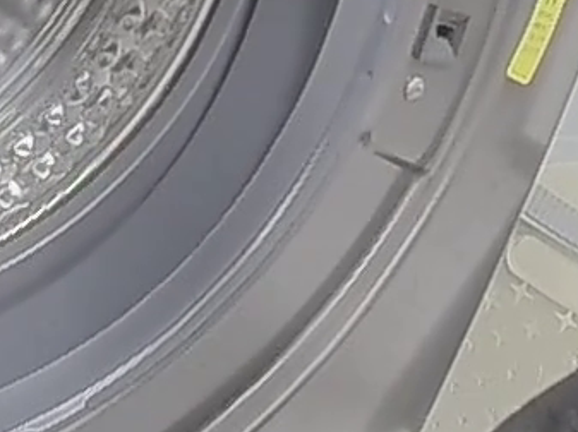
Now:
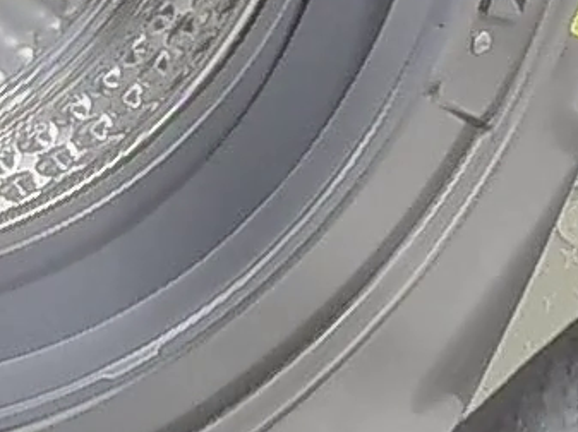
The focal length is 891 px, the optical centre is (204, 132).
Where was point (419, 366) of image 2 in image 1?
[369, 399]
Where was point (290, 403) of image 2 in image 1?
out of view
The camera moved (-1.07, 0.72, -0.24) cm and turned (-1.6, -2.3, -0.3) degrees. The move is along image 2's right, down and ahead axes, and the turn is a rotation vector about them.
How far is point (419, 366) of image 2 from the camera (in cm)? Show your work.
Match in image 1: (369, 399)
Lens distortion: too large to triangulate
Estimated depth ~ 37.8 cm
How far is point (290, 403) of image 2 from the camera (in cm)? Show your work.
Match in image 1: out of view, so can't triangulate
Estimated depth ~ 33.8 cm
